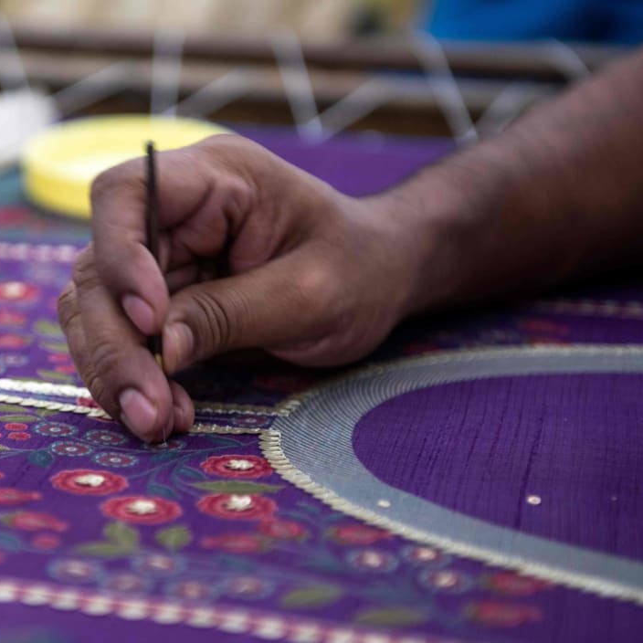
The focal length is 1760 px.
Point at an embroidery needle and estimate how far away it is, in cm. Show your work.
Location: (152, 238)
Endpoints: (149, 141), (163, 442)
Size in the image = √((163 - 149)² + (442 - 141)²) = 301 px
Real size ≈ 9.1 cm
Distance from the camera = focal length × real size / size in the image = 1760 × 9.1 / 301 = 53.2 cm
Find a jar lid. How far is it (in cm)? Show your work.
Location: (96, 154)
Endpoints: (23, 182), (216, 124)
Size in the image = √((216 - 23)² + (182 - 124)²) = 202 px
Real size ≈ 10.2 cm
Distance from the camera = focal length × real size / size in the image = 1760 × 10.2 / 202 = 88.9 cm
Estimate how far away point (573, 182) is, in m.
0.685
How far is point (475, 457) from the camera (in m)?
0.537
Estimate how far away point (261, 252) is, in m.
0.573
